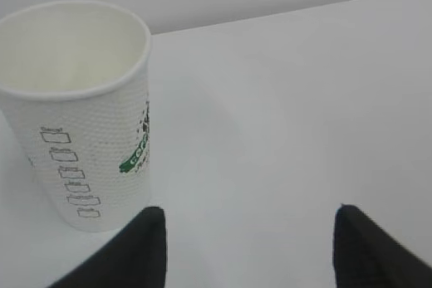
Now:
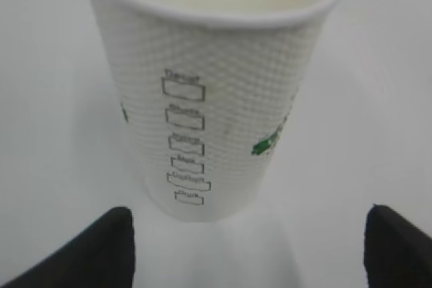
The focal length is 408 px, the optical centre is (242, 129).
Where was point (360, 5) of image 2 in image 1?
[230, 51]
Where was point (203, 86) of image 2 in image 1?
[67, 133]
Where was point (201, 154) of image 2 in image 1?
[83, 177]
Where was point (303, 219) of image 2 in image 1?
[180, 215]
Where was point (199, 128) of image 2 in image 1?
[75, 160]
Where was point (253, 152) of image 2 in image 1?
[121, 170]
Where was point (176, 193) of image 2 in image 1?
[78, 211]
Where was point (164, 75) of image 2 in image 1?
[40, 130]
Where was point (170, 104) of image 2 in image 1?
[51, 148]
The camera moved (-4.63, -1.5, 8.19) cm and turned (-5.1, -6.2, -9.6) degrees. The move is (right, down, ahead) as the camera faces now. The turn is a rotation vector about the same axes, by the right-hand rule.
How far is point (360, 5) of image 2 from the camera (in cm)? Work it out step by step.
Same point in image 1: (230, 51)
Lens distortion: small
With the camera's turn undone = (230, 51) rotated by (5.1, 6.2, 9.6) degrees = (291, 15)
Disparity in x = 291 - 360 = -69 px
Pixels from centre = 291 - 242 = 49 px
Depth = (focal length · move right - pixels from centre · move ahead) / disparity = (408 · (-4.63) - 49 · 8.19) / (-69) = (-1889.04 - 401.31) / (-69) = -2290.35 / (-69) = 33.2 cm
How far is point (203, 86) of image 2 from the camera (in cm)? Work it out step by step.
Same point in image 1: (67, 133)
Lens distortion: small
With the camera's turn undone = (67, 133) rotated by (5.1, 6.2, 9.6) degrees = (121, 73)
Disparity in x = 121 - 203 = -82 px
Pixels from centre = 121 - 242 = -121 px
Depth = (focal length · move right - pixels from centre · move ahead) / disparity = (408 · (-4.63) - (-121) · 8.19) / (-82) = (-1889.04 - (-990.99)) / (-82) = -898.05 / (-82) = 11.0 cm
